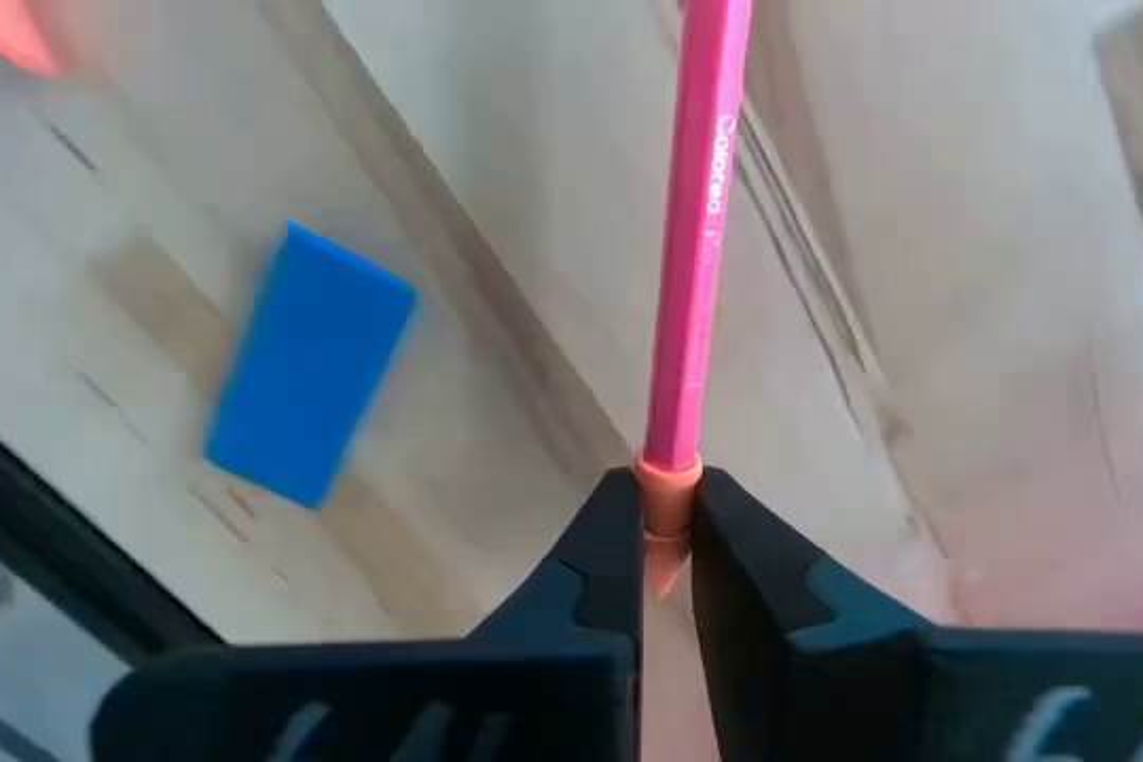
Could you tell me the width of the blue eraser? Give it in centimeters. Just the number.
2.3
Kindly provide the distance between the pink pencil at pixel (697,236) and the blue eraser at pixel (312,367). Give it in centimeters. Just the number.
6.7
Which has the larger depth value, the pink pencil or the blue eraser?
blue eraser
